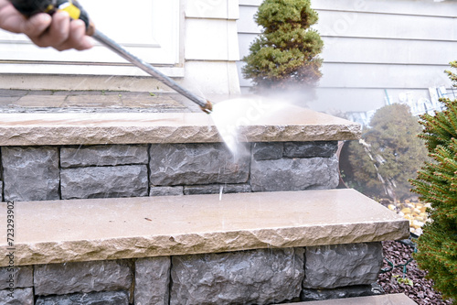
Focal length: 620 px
**Need depth of the spot at pixel (273,15) from the camera. Measure in metres. No need to be exact.**
2.6 metres, roughly.

**whats closer to the camera the green bush at (387,154) or the spot at pixel (302,132)**
Looks like the spot at pixel (302,132).

**Estimate depth: the gray stone block at (196,165). Measure in metres. No need to be exact.**
It's roughly 1.7 metres from the lens.

**Next: depth of the spot at pixel (400,12) minus depth of the spot at pixel (262,57). Measure in metres. No need to be exact.**
Roughly 0.5 metres.

**How far is it from the spot at pixel (302,132) over to the green bush at (387,154) in metres? No need to be exact.**
Approximately 1.0 metres.

